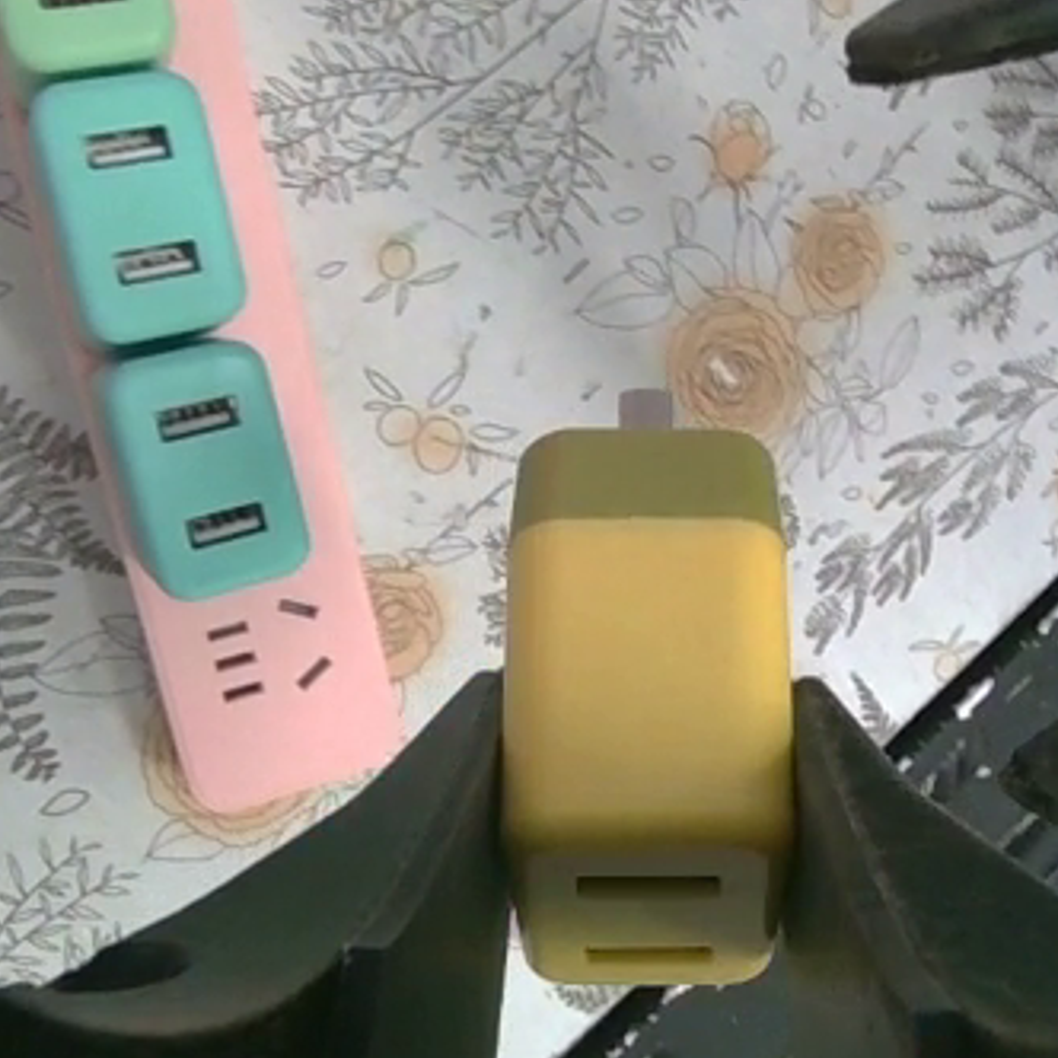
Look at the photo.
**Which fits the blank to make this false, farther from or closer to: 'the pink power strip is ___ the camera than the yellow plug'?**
closer to

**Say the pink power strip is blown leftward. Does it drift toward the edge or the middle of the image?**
the edge

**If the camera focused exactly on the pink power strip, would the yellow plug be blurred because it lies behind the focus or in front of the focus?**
in front of the focus

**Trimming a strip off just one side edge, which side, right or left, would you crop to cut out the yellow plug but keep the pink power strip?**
right

